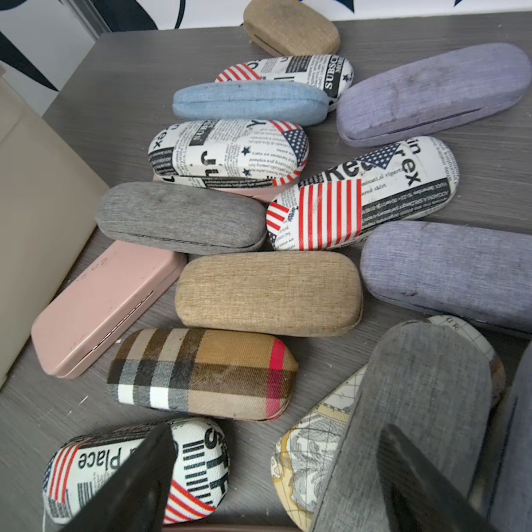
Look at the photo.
For it to be horizontally centred in the picture, the lilac fabric case seen at (439, 93) would have to travel to the left.
To bring the grey case seen at (161, 215) to the horizontal middle of the image, push it to the right.
The direction the pink case seen at (84, 320) must move sideways to be horizontally centred in the image is right.
Which way the lilac fabric case seen at (439, 93) moves to reach the plaid case seen at (205, 372), left or right in the image: left.
Sliding the pink case seen at (84, 320) over to the lilac fabric case seen at (439, 93) would move it in the image in this vertical direction: up.
